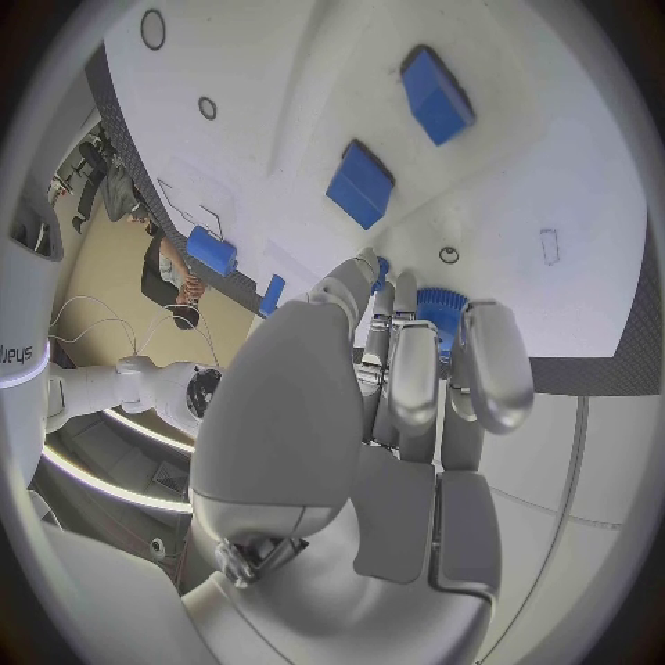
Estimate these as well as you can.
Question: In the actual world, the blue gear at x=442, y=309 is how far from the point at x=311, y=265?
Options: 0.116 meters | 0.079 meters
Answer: 0.116 meters

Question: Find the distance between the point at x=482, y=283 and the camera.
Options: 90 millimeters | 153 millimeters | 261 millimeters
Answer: 90 millimeters

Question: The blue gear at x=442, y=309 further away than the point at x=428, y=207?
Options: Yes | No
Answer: Yes

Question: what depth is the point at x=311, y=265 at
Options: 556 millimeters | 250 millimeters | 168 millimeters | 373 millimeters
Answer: 168 millimeters

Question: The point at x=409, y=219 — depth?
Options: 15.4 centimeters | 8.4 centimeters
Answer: 8.4 centimeters

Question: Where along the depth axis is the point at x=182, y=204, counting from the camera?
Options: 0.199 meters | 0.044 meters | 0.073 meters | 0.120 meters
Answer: 0.120 meters

